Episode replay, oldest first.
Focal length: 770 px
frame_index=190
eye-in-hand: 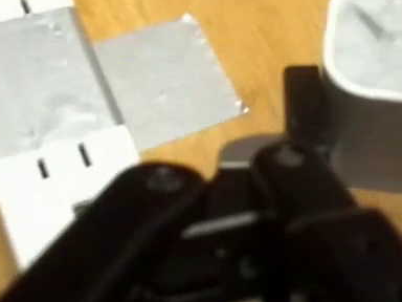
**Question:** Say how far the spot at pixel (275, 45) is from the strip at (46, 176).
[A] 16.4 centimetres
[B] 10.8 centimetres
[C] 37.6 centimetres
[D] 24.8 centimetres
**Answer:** B

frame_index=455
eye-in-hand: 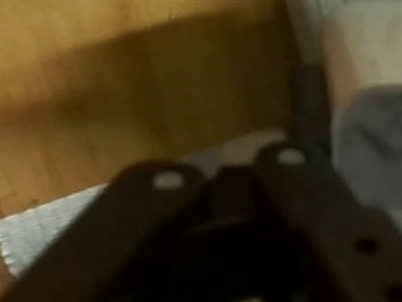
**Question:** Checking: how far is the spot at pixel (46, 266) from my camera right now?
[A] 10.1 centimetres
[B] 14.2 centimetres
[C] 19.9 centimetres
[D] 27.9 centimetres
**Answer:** A

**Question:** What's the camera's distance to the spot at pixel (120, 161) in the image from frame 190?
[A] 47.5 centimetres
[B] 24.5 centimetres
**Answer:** B

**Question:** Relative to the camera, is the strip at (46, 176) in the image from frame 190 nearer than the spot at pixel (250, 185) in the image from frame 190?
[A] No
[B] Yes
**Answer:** A

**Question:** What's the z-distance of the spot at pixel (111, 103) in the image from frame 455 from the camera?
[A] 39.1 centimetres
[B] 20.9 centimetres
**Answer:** B

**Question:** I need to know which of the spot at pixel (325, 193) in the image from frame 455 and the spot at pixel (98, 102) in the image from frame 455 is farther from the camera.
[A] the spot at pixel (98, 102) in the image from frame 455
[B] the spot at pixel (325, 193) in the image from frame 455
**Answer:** A

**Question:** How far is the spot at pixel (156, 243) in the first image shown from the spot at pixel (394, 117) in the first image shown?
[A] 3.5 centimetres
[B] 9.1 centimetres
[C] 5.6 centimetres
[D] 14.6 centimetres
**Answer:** C

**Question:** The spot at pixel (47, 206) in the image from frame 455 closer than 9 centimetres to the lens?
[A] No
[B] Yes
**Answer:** A

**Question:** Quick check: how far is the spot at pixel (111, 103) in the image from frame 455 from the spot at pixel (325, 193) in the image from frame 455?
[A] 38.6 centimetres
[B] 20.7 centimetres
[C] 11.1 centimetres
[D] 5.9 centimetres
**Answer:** C

